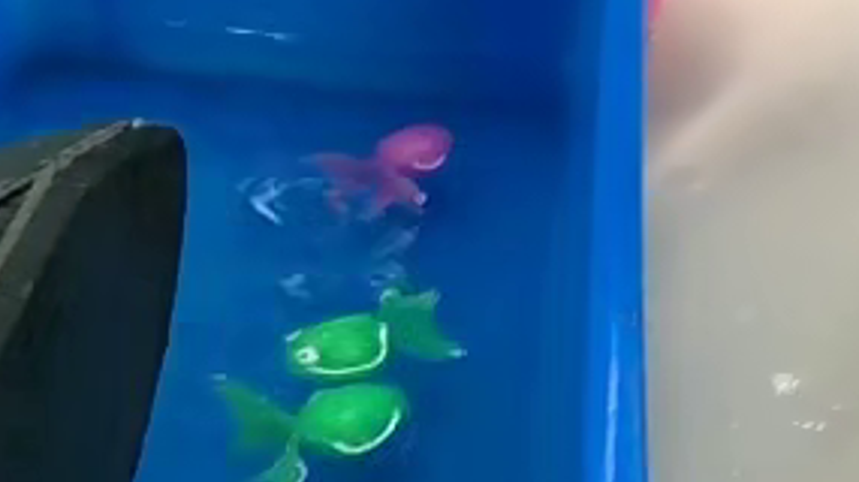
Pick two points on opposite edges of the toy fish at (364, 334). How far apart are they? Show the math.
Actual size ≈ 3.5 cm
Opposite edges: (288, 349), (436, 321)
Size in pixels = √((436 - 288)² + (349 - 321)²) = 151 px
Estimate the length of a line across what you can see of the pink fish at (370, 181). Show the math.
Actual size ≈ 3.5 cm
Opposite edges: (328, 194), (446, 158)
Size in pixels = √((446 - 328)² + (194 - 158)²) = 123 px
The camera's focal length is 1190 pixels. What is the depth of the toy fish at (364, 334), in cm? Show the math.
Distance from the camera = focal length · actual size / size in pixels = 1190 · 3.5 / 151 = 27.6 cm
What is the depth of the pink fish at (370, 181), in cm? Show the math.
Distance from the camera = focal length · actual size / size in pixels = 1190 · 3.5 / 123 = 33.9 cm
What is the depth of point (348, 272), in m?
0.294
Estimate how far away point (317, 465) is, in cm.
25.0
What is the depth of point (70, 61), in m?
0.350
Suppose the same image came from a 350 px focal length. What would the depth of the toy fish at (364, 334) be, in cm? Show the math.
Distance from the camera = focal length · actual size / size in pixels = 350 · 3.5 / 151 = 8.1 cm
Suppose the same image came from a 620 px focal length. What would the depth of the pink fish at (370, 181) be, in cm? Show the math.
Distance from the camera = focal length · actual size / size in pixels = 620 · 3.5 / 123 = 17.6 cm
